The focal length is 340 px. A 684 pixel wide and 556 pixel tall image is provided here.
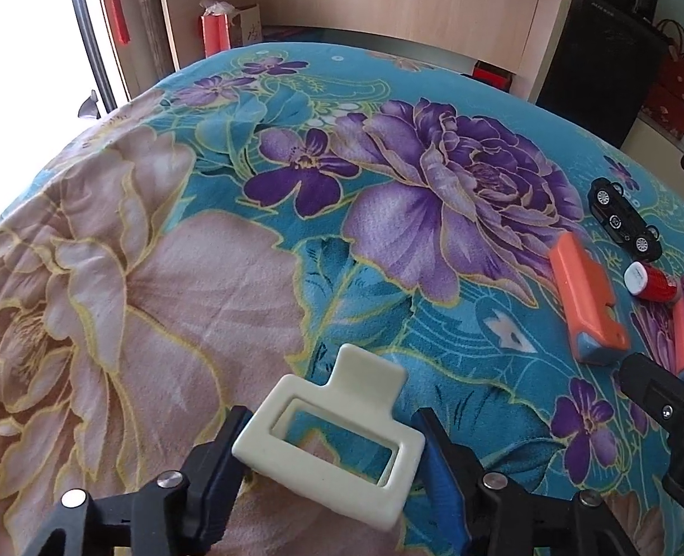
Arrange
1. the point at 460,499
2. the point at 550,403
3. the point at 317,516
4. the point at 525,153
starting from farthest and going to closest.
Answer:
the point at 525,153
the point at 550,403
the point at 317,516
the point at 460,499

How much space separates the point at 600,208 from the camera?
197 mm

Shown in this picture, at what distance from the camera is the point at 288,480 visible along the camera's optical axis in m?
0.08

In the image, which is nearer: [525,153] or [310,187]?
[310,187]

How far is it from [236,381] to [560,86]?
1284mm

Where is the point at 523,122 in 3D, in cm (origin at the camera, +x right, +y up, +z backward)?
(17.3, 15.4, -27.3)

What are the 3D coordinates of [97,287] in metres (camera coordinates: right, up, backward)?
(-0.120, -0.001, -0.138)

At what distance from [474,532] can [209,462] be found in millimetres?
69

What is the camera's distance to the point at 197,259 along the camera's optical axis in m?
0.15

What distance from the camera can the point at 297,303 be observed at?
14.4cm

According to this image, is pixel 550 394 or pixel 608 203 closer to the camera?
pixel 550 394

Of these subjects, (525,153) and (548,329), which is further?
(525,153)

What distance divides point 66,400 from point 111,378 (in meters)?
0.03

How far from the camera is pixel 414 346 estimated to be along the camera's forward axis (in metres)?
0.14

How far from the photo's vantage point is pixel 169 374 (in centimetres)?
12.0

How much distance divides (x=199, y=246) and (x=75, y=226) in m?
0.09

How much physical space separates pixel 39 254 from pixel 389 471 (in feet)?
0.70

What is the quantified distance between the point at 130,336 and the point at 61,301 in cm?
5.2

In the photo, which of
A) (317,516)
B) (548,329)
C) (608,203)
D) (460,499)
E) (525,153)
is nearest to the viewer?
(460,499)

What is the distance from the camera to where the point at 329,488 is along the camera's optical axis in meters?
0.08

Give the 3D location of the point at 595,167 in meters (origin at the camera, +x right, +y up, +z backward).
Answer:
(0.236, 0.113, -0.246)

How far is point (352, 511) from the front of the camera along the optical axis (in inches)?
2.91

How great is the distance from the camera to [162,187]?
0.585 feet
